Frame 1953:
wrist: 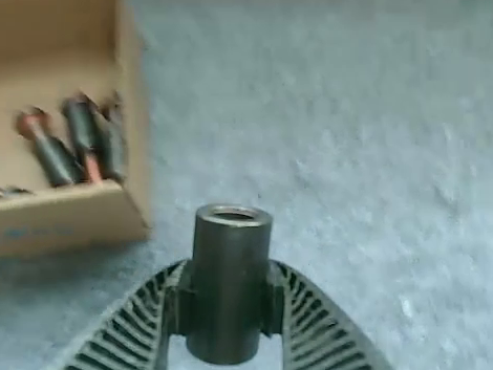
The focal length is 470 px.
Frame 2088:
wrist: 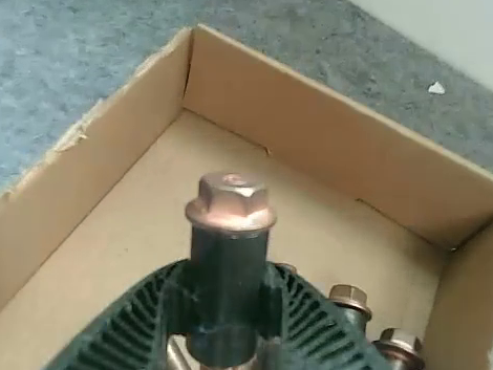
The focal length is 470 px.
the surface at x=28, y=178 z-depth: 0.15 meters
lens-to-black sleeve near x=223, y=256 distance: 0.10 meters
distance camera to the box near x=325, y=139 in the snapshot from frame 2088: 0.21 meters
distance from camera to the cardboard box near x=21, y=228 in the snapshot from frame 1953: 0.23 meters
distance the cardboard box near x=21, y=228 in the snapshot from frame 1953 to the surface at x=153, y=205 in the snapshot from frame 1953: 0.07 meters
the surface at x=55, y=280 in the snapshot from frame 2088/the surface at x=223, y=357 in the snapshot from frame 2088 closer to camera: the surface at x=223, y=357 in the snapshot from frame 2088
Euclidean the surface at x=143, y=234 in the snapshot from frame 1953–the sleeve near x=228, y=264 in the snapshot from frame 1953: 0.16 meters
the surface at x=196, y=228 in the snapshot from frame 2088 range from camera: 0.11 meters
